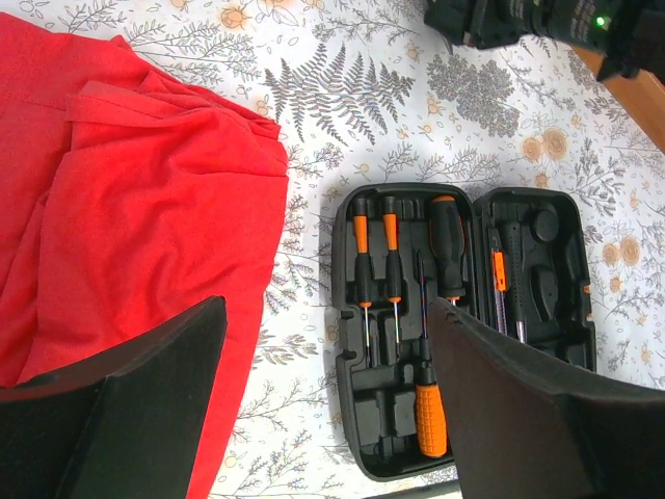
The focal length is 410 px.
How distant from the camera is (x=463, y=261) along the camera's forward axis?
0.387 m

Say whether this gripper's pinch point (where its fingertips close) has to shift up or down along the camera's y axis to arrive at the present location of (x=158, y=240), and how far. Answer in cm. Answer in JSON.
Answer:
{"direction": "up", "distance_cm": 2.9}

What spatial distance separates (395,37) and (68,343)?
393 millimetres

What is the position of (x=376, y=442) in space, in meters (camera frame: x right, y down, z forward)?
(0.036, 0.160, 0.344)

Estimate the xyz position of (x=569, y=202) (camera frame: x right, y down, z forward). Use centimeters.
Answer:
(26.0, -5.9, 44.4)

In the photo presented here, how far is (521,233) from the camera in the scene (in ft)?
1.397

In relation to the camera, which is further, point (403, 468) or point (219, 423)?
point (403, 468)

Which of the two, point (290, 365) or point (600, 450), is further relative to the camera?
point (290, 365)

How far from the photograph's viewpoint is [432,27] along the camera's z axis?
0.408 meters

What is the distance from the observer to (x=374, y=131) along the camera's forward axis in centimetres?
39.1

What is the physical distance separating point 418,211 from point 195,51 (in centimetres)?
24.0

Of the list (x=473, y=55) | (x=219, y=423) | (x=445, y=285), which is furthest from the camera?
(x=473, y=55)

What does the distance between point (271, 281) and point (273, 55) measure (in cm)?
20.0

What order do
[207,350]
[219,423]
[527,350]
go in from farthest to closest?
[219,423] > [207,350] > [527,350]

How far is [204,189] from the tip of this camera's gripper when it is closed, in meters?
0.173

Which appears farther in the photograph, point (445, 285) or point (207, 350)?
point (445, 285)

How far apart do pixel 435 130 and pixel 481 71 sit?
0.102 metres

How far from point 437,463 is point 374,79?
1.191ft

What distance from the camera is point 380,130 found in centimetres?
39.4

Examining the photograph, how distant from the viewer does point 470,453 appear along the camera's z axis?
104 mm

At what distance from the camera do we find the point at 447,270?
37.7 centimetres

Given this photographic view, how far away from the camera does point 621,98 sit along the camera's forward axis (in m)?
0.533

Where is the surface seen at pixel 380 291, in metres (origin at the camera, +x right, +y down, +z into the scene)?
(0.040, 0.032, 0.357)

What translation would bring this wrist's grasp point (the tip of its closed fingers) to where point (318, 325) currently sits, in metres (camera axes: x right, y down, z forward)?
(-0.011, 0.043, 0.206)

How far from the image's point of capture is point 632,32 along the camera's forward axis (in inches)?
9.98

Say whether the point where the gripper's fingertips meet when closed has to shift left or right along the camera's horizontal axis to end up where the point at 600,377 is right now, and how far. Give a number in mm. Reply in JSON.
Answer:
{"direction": "right", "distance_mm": 56}

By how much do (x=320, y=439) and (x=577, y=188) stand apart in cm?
42.2
